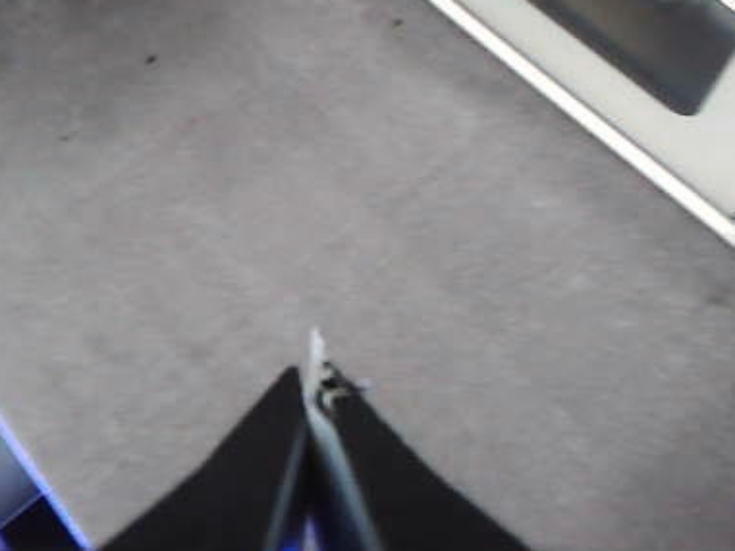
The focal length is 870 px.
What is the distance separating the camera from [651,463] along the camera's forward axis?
350 millimetres

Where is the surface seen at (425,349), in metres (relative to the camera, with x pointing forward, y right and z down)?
(0.368, 0.024, 0.031)

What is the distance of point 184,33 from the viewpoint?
1.388ft

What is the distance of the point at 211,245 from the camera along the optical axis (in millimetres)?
386

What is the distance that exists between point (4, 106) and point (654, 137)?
0.298 meters

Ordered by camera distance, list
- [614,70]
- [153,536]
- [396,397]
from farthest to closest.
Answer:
[396,397] > [614,70] > [153,536]

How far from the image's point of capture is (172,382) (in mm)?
367

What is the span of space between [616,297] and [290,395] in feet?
0.912

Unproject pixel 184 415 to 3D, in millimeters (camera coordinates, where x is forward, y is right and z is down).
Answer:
(363, -76, 58)

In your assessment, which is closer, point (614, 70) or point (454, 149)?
point (614, 70)

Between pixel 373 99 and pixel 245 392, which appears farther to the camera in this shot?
pixel 373 99

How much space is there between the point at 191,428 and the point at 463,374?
0.115 metres

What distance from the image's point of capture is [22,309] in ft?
1.246

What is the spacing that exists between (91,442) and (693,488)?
9.40 inches

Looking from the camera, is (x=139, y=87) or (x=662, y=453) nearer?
(x=662, y=453)

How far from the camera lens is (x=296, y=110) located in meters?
0.407

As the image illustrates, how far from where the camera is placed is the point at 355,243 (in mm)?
384

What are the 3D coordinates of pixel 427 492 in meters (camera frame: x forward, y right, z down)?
(0.094, 0.006, 0.023)

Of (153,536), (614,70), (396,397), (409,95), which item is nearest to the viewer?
(153,536)

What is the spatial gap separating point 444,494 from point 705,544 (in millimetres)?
284

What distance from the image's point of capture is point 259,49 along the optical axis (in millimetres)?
418

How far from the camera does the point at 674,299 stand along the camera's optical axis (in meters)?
0.370
